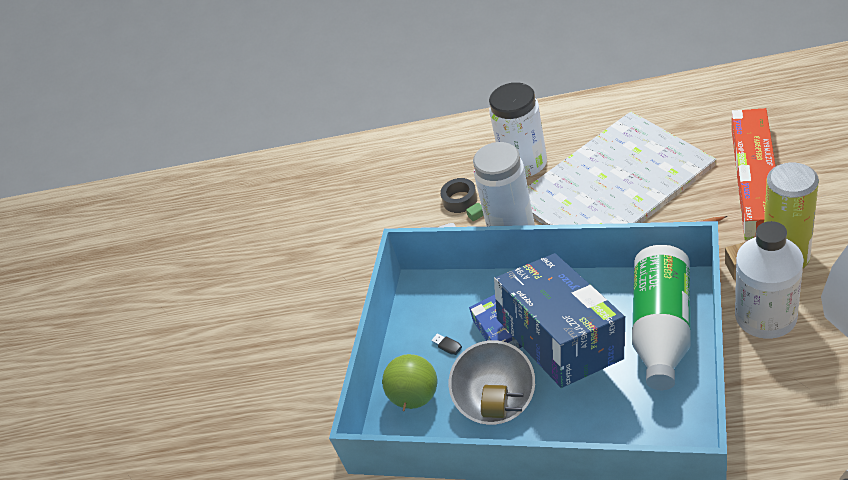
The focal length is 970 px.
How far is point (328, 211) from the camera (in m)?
1.37
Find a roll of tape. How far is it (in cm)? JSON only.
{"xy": [456, 188], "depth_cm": 133.8}
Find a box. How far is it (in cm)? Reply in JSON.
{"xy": [560, 319], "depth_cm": 102.3}
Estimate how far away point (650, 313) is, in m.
1.06
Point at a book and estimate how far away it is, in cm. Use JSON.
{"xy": [618, 176], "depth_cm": 128.4}
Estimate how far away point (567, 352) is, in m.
1.00
